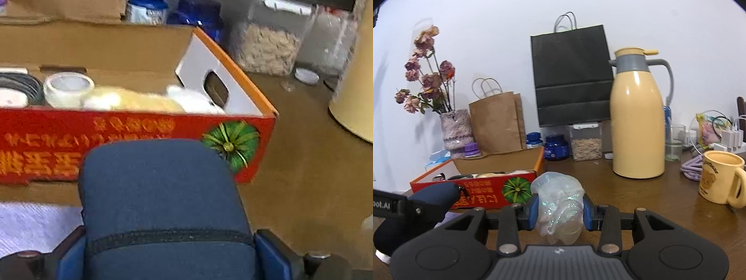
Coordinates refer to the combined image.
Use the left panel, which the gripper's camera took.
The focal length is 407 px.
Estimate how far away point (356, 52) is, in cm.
47.1
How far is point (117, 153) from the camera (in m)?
0.157
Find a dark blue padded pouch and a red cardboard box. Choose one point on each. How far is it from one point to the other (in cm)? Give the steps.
Dark blue padded pouch: at (162, 208), depth ≈ 13.6 cm
Red cardboard box: at (65, 148), depth ≈ 28.5 cm
Offset across the image ≈ 7.7 cm
Depth offset = 28.5 − 13.6 = 14.9 cm
Straight-line distance = √(offset across the image² + depth offset²) = √(7.7² + 14.9²) = 16.8 cm
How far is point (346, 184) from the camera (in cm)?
38.4
